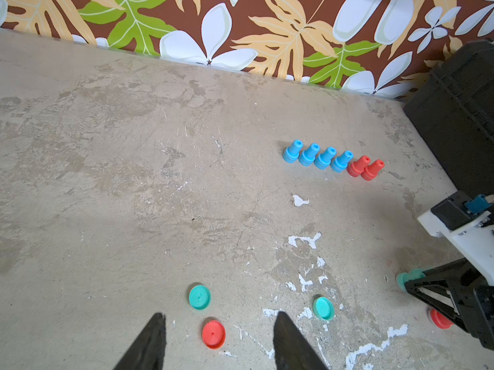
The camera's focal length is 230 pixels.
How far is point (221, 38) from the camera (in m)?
0.51
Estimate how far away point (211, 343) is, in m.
0.25
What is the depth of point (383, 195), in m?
0.44
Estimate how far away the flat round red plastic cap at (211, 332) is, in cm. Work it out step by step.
True size: about 2.8 cm
Opposite edges: (204, 325), (223, 343)
Size in the image = sqrt((223 - 204)^2 + (343 - 325)^2) = 26 px
Depth = focal length * true size / size in the image = 230 * 2.8 / 26 = 24.8 cm
